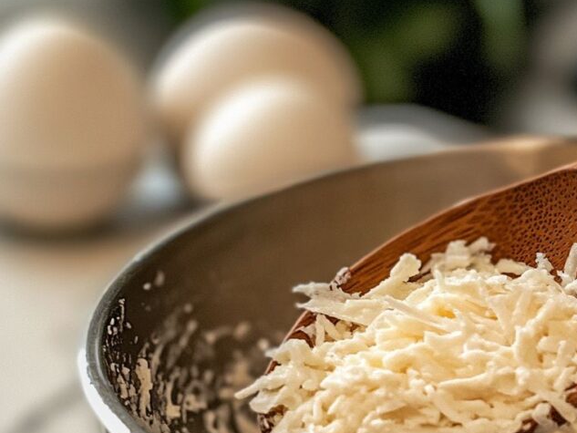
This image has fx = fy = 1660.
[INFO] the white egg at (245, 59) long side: 5.6 cm
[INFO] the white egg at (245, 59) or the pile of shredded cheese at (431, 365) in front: the pile of shredded cheese
